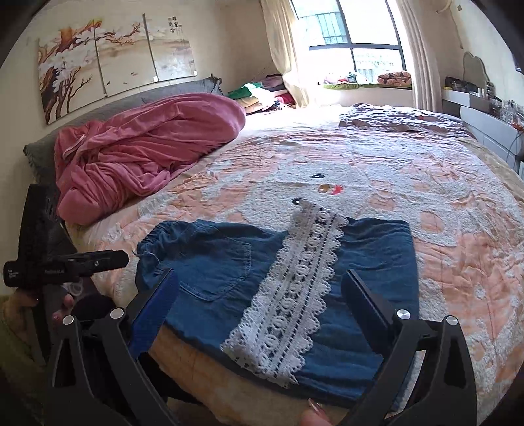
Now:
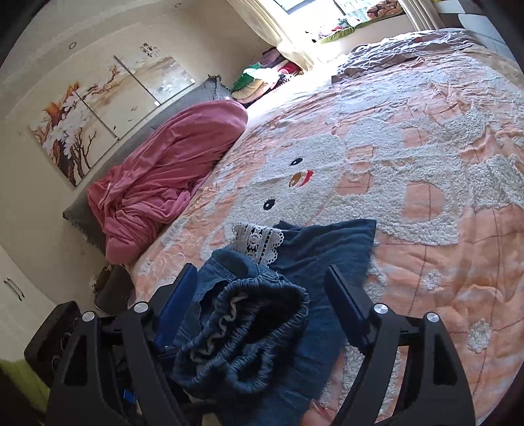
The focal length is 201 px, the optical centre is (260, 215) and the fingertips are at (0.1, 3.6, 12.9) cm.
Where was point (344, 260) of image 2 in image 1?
[401, 240]
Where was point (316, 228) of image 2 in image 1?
[373, 219]
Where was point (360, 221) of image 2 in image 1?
[403, 222]
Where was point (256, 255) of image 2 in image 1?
[325, 228]
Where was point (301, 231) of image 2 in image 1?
[360, 220]
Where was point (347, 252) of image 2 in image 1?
[402, 236]
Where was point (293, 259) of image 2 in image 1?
[356, 238]
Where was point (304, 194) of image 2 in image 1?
[341, 200]
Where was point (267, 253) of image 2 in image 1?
[333, 230]
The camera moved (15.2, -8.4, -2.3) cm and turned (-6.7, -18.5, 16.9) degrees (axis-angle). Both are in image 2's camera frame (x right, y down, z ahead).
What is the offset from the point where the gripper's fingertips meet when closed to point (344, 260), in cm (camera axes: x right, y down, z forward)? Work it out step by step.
In image 1: (401, 240)
Lens distortion: too large to triangulate
Depth by eye: about 15.2 cm
Right of the camera: about 6.9 cm
Down from the camera: about 3.7 cm
From the fingertips = (right, down, depth) - fingertips = (6.9, 3.7, 15.2) - (0.1, 3.6, 12.9) = (6.8, 0.1, 2.3) cm
Between the fingers? no
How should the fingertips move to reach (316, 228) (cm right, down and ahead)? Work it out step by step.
In image 1: (373, 219)
Lens distortion: too large to triangulate
Depth by eye: about 19.6 cm
Right of the camera: about 5.6 cm
Down from the camera: about 1.4 cm
From the fingertips = (right, down, depth) - fingertips = (5.6, 1.4, 19.6) - (0.1, 3.6, 12.9) = (5.5, -2.2, 6.7) cm
Between the fingers? no
